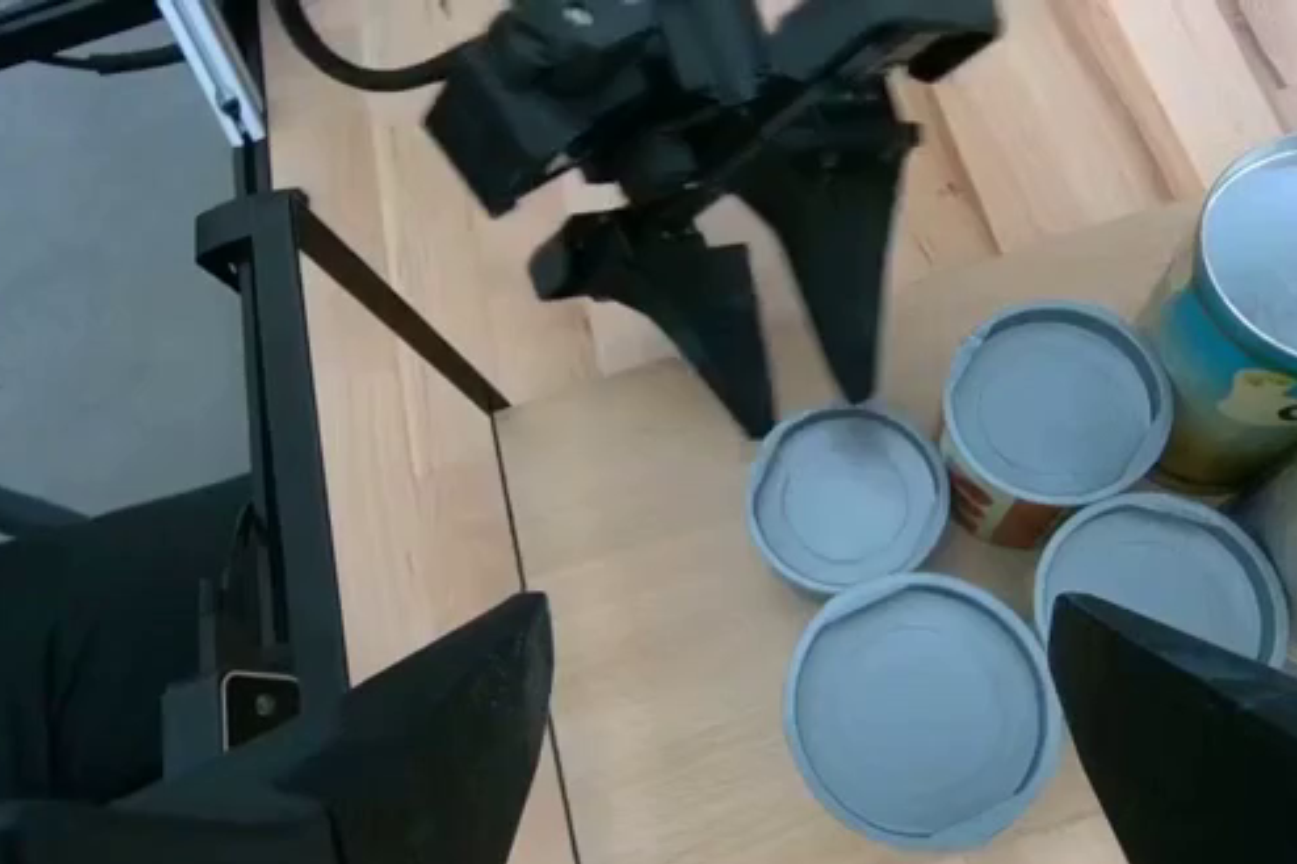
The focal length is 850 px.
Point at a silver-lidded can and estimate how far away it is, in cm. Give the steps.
Location: (1059, 392)
Opposite edges: (948, 472), (1147, 350)
Size in pixels = √((1147 - 948)² + (472 - 350)²) = 233 px
Actual size ≈ 6.8 cm
Depth = focal length × actual size / size in pixels = 850 × 6.8 / 233 = 24.8 cm
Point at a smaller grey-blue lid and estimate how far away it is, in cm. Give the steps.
Location: (917, 705)
Opposite edges: (877, 581), (966, 847)
Size in pixels = √((966 - 877)² + (847 - 581)²) = 280 px
Actual size ≈ 6.4 cm
Depth = focal length × actual size / size in pixels = 850 × 6.4 / 280 = 19.4 cm
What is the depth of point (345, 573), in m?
0.37
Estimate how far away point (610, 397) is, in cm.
33.2
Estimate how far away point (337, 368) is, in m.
0.41
